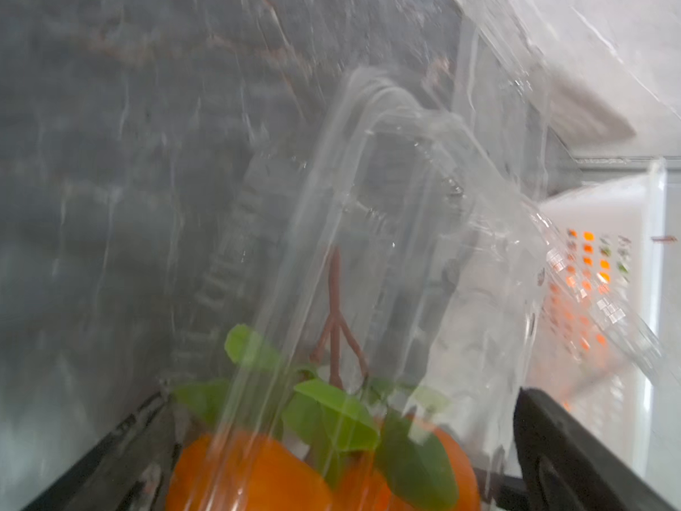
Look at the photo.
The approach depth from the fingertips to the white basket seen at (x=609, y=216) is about 8.8 in.
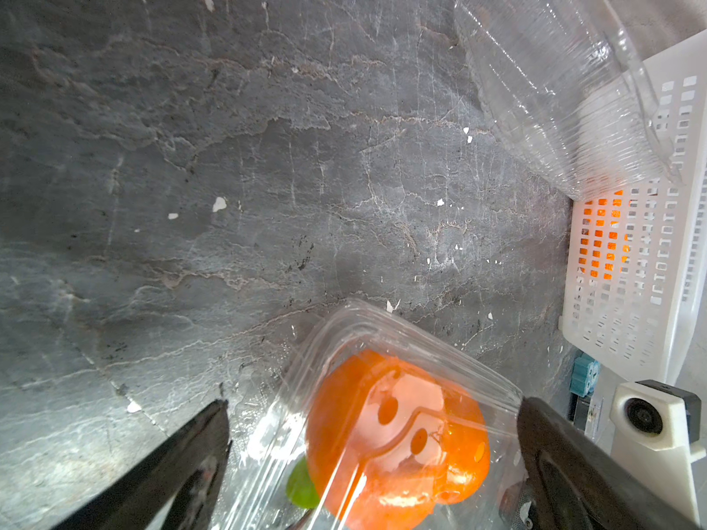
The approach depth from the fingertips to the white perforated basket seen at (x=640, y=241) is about 7.6 in.
